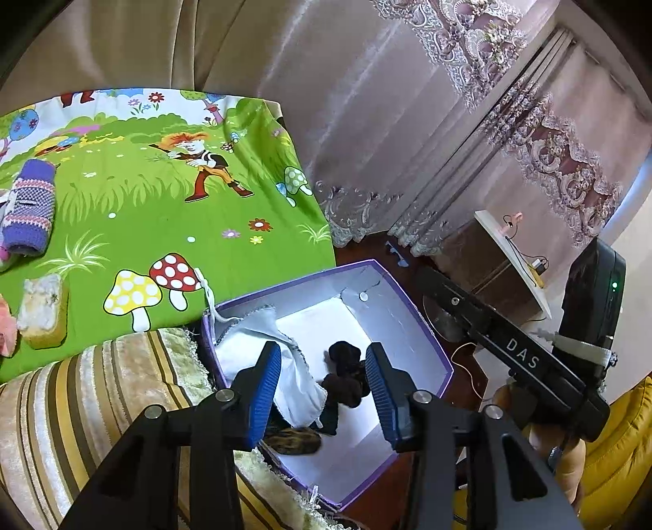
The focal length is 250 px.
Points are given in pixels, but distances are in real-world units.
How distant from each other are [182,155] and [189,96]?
302 mm

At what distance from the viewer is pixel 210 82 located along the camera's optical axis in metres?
0.474

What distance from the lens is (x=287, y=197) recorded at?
1.397 ft

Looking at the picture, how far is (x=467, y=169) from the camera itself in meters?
1.281

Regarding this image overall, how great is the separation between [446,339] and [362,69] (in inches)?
59.52

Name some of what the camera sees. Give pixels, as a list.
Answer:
- yellowish sponge [43,310]

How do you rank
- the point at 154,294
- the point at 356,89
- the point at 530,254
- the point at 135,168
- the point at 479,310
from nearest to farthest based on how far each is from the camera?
the point at 479,310, the point at 154,294, the point at 135,168, the point at 356,89, the point at 530,254

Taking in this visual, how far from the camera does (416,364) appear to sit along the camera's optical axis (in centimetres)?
41.3

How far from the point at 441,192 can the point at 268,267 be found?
5.018 ft

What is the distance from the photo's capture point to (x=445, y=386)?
0.331 meters

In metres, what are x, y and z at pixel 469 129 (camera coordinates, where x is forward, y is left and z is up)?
(1.085, -0.866, 0.888)

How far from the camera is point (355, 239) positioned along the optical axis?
57.30 inches

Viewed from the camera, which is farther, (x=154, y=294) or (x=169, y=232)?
(x=169, y=232)

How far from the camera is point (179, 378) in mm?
153

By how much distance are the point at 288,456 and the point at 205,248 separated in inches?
11.26

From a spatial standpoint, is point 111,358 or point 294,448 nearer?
point 111,358

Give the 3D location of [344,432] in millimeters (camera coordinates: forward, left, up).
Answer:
(326, -35, -225)

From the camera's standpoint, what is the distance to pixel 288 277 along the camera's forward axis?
31.7cm
